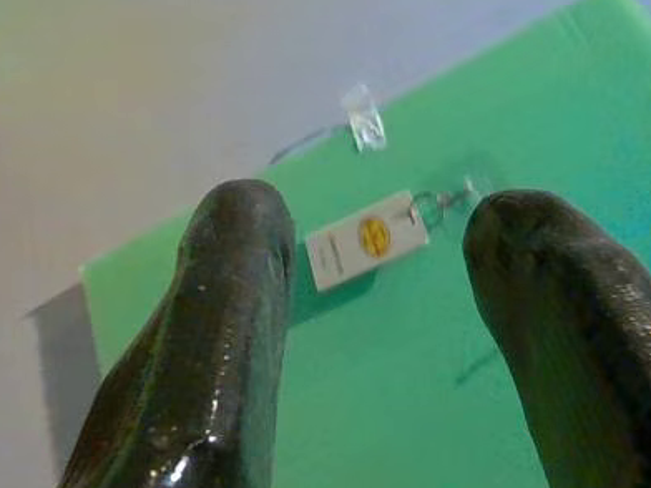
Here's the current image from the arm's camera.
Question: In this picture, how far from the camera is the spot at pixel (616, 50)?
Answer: 43.9 cm

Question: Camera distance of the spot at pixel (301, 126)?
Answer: 52.6 cm

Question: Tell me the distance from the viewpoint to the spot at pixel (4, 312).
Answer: 59.8 cm

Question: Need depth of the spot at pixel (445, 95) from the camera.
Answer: 47.3 cm

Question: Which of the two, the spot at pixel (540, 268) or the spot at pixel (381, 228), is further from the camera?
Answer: the spot at pixel (381, 228)

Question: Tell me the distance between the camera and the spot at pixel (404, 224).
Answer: 44.5 cm

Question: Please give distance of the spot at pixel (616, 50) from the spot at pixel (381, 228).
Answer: 19.9 cm

